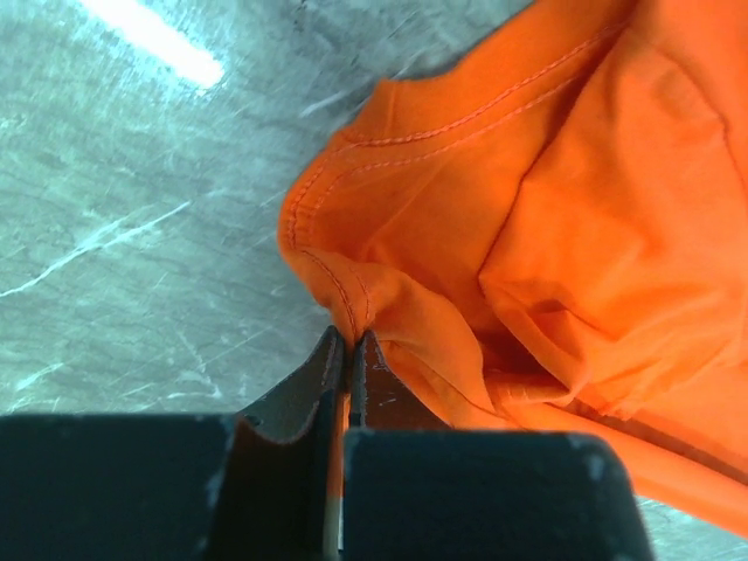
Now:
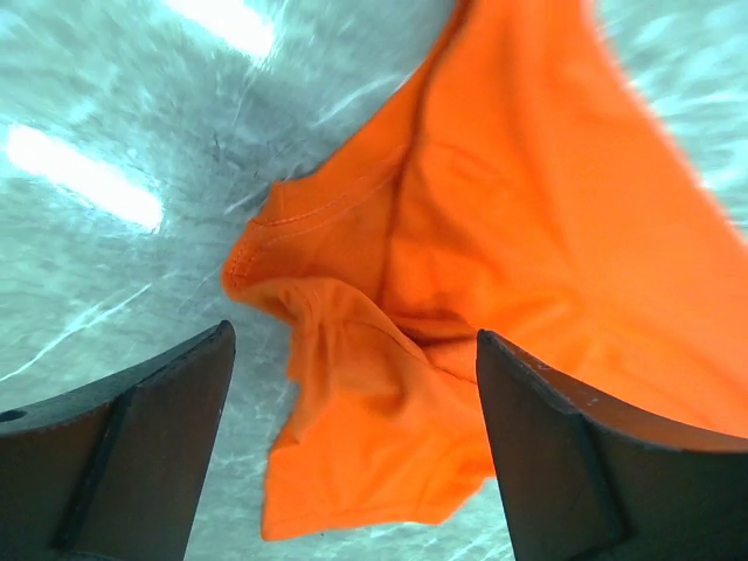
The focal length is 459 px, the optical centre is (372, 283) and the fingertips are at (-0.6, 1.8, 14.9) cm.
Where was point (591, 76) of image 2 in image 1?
out of view
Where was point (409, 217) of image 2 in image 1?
[564, 157]
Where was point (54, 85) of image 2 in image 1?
out of view
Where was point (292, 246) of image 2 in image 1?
[390, 180]
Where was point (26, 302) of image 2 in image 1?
[24, 205]
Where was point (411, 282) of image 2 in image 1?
[534, 247]
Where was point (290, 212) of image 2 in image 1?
[399, 128]
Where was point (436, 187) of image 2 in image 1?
[622, 118]
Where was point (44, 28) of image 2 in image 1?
out of view
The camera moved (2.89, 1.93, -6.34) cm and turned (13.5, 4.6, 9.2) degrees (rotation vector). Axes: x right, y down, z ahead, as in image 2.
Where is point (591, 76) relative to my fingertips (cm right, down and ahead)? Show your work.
Match in image 1: out of view, so can't triangulate
Estimated depth: about 22.5 cm
Right of the camera: about 10.9 cm
Down from the camera: about -10.3 cm
Offset = (right, down, depth) - fingertips = (10.9, -10.3, 22.5) - (-0.6, 1.8, 14.9) = (11.5, -12.1, 7.6) cm
Would the fingertips close on that exact spot? no
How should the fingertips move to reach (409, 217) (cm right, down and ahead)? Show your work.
Match in image 1: (564, 157)
Lens distortion: small
Corrected for the turn = (564, 157) rotated by (-13.5, -4.6, -9.2) degrees = (503, 246)
Disparity in x = 503 - 409 = 94 px
Pixels from centre = 503 - 372 = 131 px
Depth = (focal length * move right - pixels from centre * move ahead) / disparity = (459 * 2.89 - 131 * (-6.34)) / 94 = (1326.51 - (-830.54)) / 94 = 2157.05 / 94 = 22.9 cm
Right of the camera = (x - centre x) * depth / focal length = (409 - 372) * 22.9 / 459 = 1.8 cm
Down from the camera = (y - centre y) * depth / focal length = (217 - 283) * 22.9 / 459 = -3.3 cm
Offset = (right, down, depth) - fingertips = (1.8, -3.3, 22.9) - (-0.6, 1.8, 14.9) = (2.4, -5.1, 8.0) cm
Would the fingertips close on that exact spot? no
